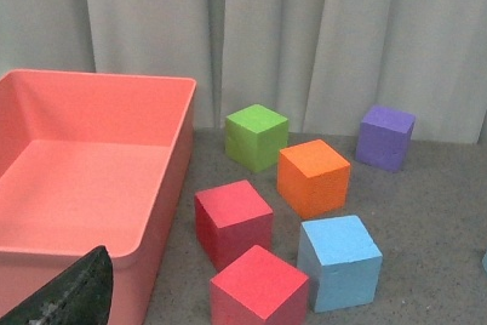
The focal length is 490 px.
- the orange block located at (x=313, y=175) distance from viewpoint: 0.532 m.
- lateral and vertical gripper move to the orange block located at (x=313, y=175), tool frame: Right: 0.042 m / down: 0.197 m.
